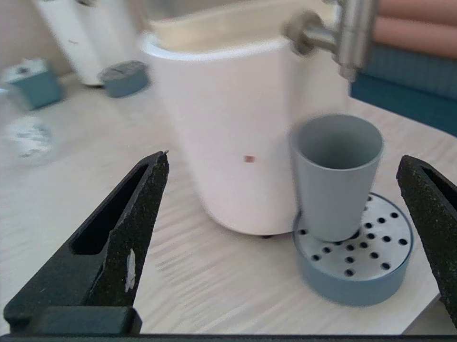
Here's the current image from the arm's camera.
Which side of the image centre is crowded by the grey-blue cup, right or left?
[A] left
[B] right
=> B
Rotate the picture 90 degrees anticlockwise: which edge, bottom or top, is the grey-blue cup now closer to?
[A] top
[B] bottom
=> A
